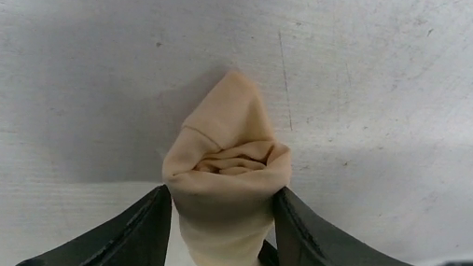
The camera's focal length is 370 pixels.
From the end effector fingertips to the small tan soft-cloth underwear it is 1.9 centimetres.
